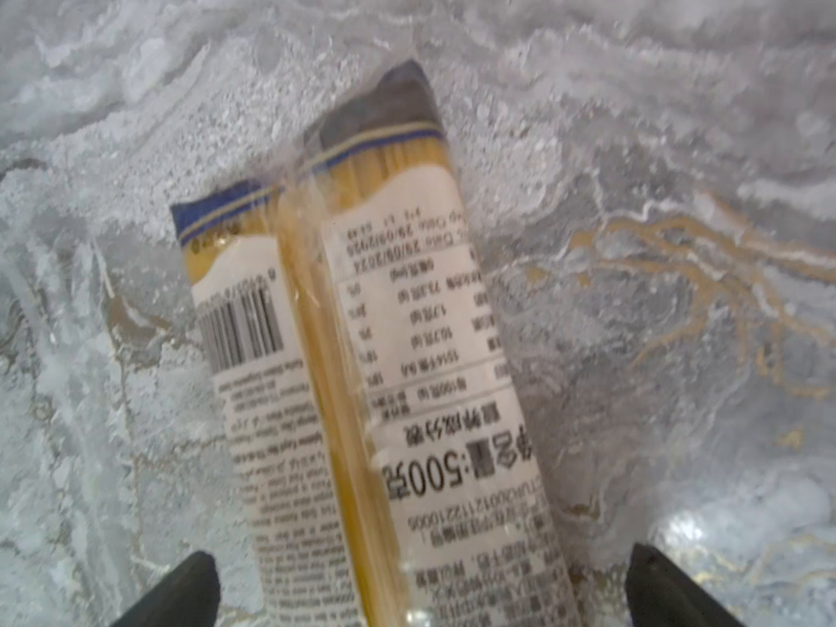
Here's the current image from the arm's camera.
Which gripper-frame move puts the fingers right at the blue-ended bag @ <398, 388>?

3 mm left, 31 mm up and 24 mm forward in the hand's frame.

